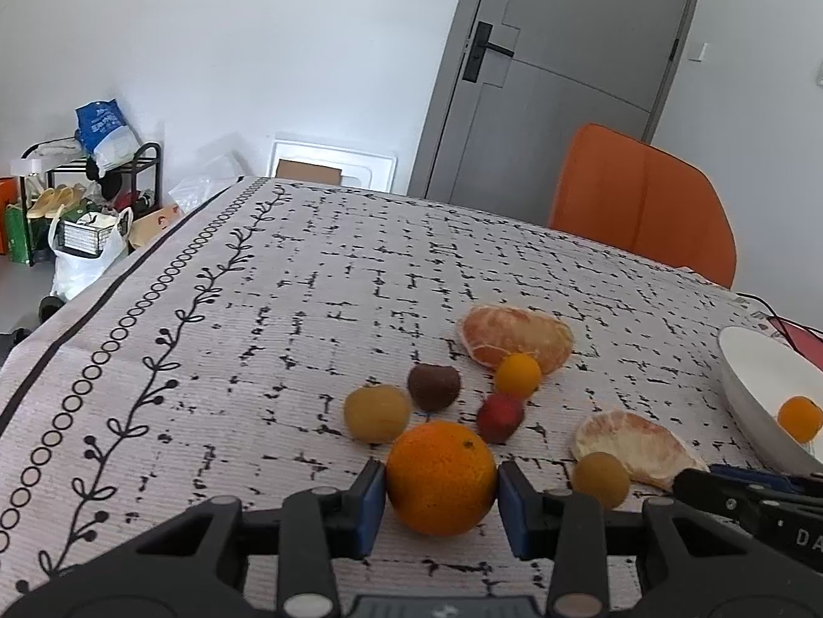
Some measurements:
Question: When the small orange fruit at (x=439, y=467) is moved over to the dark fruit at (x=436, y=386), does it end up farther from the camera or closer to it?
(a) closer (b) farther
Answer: b

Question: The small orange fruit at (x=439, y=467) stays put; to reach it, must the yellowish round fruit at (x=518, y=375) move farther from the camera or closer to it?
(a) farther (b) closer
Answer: b

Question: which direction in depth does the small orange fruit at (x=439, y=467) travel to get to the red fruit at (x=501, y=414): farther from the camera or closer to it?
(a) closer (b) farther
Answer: b

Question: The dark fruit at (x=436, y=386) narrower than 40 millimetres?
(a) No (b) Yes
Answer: b

